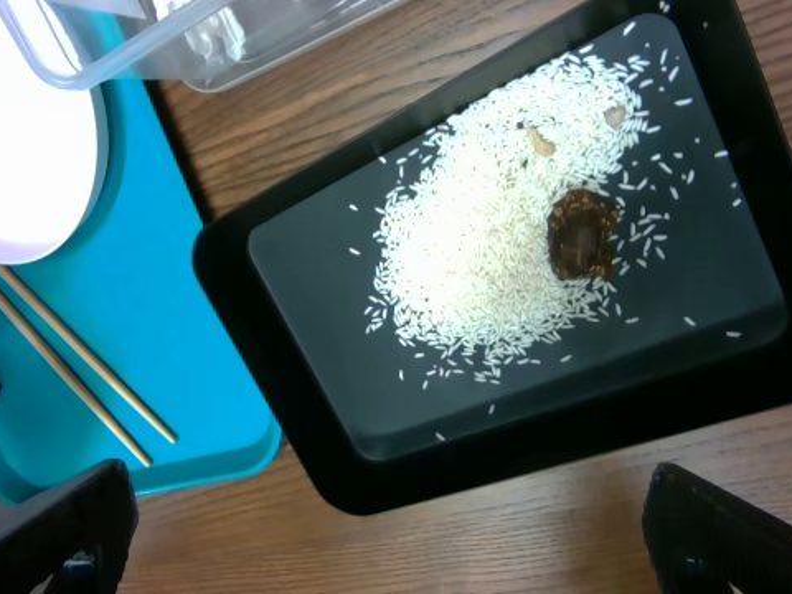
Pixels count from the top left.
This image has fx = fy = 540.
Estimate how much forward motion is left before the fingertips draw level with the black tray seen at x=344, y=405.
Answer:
203 mm from the fingertips.
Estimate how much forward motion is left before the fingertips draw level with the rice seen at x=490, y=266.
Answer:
191 mm from the fingertips.
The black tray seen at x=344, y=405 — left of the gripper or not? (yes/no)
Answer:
yes
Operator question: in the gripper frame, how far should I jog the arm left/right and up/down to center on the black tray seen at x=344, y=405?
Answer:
Shift 28 mm to the left and 130 mm down.
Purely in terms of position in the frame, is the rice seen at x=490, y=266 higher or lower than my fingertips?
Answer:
The rice seen at x=490, y=266 is higher in the frame.
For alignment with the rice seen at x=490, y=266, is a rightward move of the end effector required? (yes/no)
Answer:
yes
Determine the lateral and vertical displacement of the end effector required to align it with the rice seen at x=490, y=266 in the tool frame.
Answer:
The in-plane displacement from the gripper axis to the rice seen at x=490, y=266 amounts to 53 mm to the right and 32 mm down.
